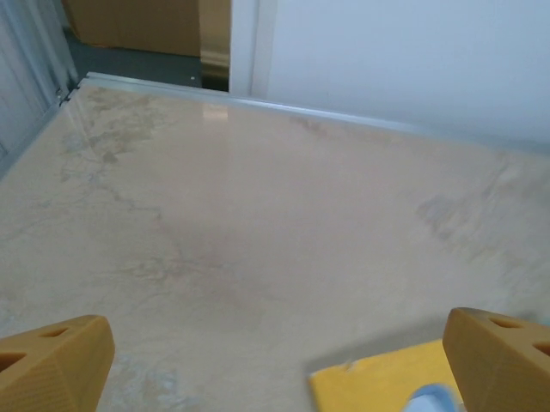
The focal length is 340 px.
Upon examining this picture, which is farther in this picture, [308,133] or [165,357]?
[308,133]

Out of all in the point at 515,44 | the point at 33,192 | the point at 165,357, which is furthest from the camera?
the point at 515,44

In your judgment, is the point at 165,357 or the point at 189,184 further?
the point at 189,184

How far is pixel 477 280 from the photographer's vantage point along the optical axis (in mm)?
320

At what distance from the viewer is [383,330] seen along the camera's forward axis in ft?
0.930

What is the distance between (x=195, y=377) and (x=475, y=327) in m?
0.221

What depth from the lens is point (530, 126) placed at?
546 millimetres

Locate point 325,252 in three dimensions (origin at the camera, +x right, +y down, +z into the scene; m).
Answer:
(0.051, 0.045, 0.322)

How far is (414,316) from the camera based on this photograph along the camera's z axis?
0.962 ft

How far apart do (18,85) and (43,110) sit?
43 mm

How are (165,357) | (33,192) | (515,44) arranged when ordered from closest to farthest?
(165,357) < (33,192) < (515,44)

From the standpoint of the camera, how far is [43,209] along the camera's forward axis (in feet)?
1.053

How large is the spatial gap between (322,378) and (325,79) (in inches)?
16.82

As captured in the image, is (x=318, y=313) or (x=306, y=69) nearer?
(x=318, y=313)

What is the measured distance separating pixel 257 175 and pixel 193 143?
0.296 feet

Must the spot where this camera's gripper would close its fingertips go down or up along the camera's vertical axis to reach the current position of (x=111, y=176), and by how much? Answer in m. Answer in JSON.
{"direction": "up", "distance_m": 0.066}

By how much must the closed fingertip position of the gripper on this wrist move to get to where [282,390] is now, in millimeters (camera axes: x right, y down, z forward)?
(6, 102, 156)

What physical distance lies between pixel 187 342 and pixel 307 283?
111mm

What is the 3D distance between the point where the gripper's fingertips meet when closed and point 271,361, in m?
0.188

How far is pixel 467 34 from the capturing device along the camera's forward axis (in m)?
0.448

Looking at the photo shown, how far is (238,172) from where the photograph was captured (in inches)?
14.76

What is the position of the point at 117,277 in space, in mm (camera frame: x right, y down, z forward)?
(-131, 61, 284)

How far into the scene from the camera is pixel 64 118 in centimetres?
40.9

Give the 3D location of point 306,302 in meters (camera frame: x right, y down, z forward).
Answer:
(0.030, 0.083, 0.291)

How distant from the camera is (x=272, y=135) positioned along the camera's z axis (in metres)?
0.422

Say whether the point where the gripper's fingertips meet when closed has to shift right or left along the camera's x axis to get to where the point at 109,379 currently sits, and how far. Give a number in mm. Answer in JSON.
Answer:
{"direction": "left", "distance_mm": 119}

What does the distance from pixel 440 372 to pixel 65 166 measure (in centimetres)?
40.2
